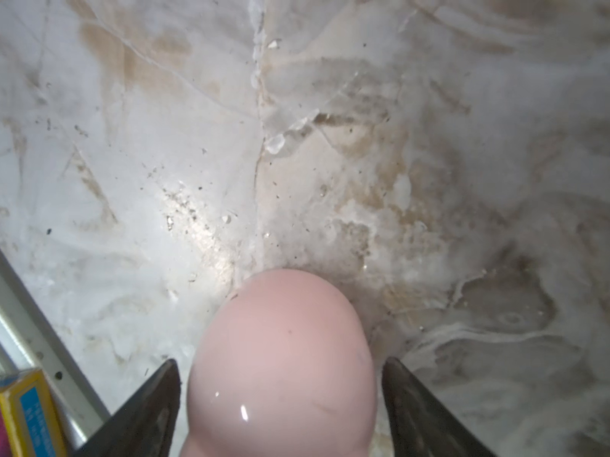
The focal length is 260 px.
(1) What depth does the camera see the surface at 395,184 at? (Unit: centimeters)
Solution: Depth: 10.5 centimeters.
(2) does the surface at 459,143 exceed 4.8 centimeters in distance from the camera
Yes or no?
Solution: yes
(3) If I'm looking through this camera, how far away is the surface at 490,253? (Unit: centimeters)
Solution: The camera is 10.7 centimeters from the surface at 490,253.
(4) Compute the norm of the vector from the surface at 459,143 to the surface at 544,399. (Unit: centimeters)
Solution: It's about 10.3 centimeters.
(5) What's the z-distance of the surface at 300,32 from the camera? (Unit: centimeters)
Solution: It's 10.0 centimeters away.
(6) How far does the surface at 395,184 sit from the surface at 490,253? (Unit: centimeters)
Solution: It comes to 4.5 centimeters.
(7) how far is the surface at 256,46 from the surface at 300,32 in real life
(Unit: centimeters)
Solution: About 1.8 centimeters apart.
